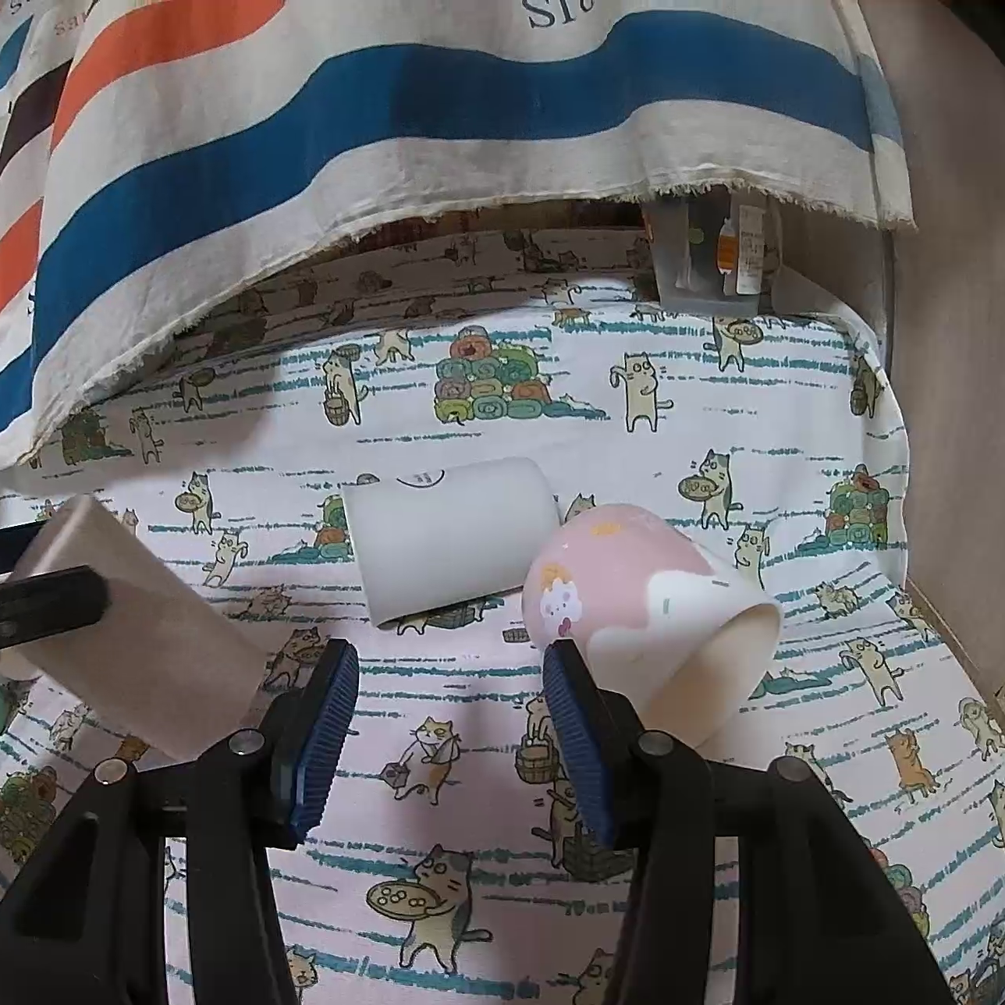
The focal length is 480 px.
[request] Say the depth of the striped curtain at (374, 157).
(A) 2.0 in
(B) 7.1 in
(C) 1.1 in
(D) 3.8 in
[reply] (B)
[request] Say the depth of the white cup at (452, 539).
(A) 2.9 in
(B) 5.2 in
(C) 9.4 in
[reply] (C)
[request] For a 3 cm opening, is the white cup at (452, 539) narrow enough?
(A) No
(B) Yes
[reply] (A)
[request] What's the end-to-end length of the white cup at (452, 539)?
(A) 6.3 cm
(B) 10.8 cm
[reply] (B)
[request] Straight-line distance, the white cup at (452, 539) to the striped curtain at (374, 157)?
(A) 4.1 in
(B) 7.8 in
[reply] (B)
